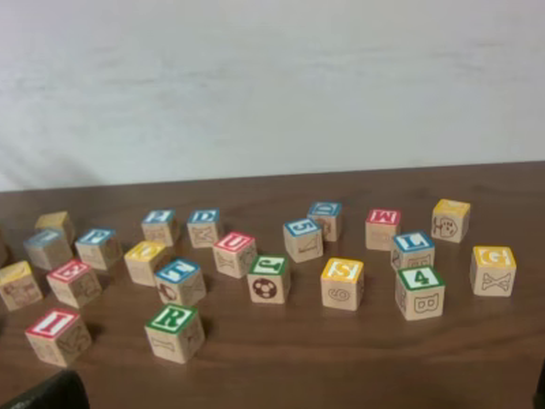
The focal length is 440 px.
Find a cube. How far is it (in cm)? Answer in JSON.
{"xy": [492, 263], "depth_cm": 35.6}
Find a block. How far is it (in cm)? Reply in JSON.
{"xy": [175, 329], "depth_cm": 32.0}
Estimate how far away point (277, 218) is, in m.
0.51
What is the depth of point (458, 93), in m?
0.55
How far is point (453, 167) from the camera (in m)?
0.60
